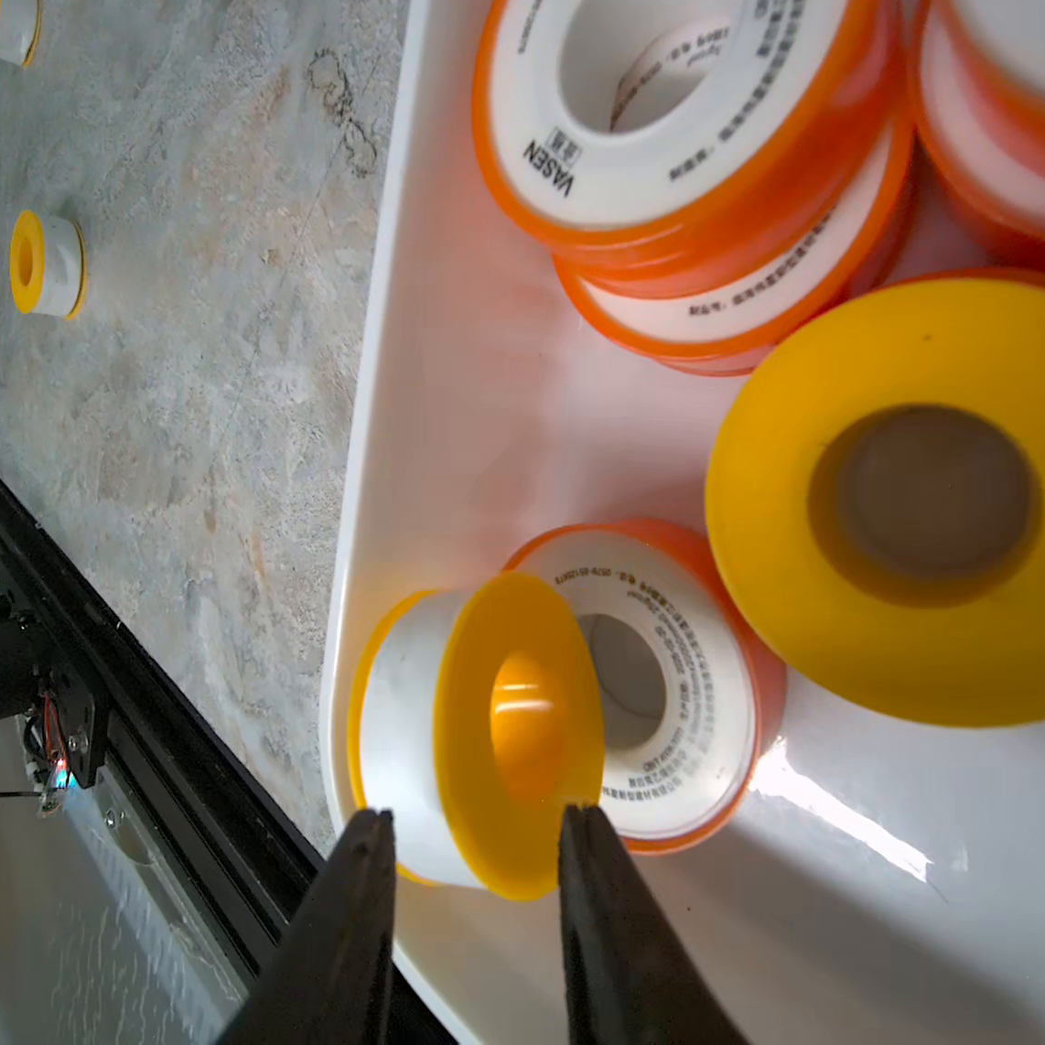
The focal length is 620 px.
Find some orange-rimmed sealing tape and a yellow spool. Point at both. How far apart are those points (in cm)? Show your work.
Orange-rimmed sealing tape: pixel (680, 123), depth ≈ 10.0 cm
Yellow spool: pixel (1003, 635), depth ≈ 8.1 cm
Gap across the image ≈ 8.2 cm
Depth gap = 10.0 - 8.1 = 1.9 cm
Total distance = √(gap across the image² + depth gap²) = √(8.2² + 1.9²) = 8.4 cm
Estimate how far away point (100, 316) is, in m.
0.369
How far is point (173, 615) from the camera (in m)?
0.333
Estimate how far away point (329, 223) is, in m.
0.235
